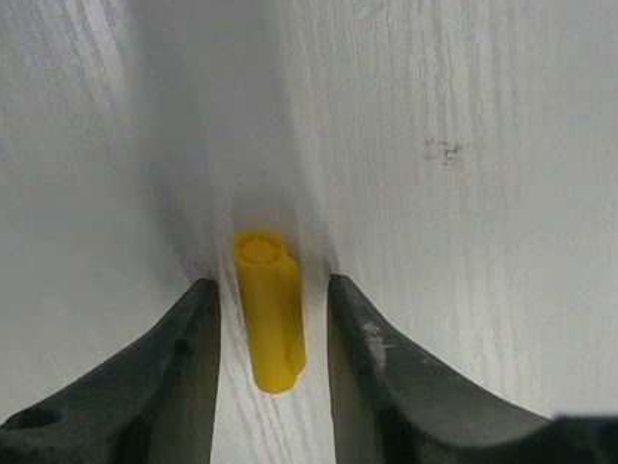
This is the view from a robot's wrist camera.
Input: Depth of pixel (378, 122) from the viewer (cm)? Round it. Just the number.
Output: 13
Input: What's the range from the camera to pixel (180, 402) (cm)? Round it. Just the number.
Output: 9
Input: which one is more distant pixel (325, 20) or pixel (172, 285)
Output: pixel (172, 285)
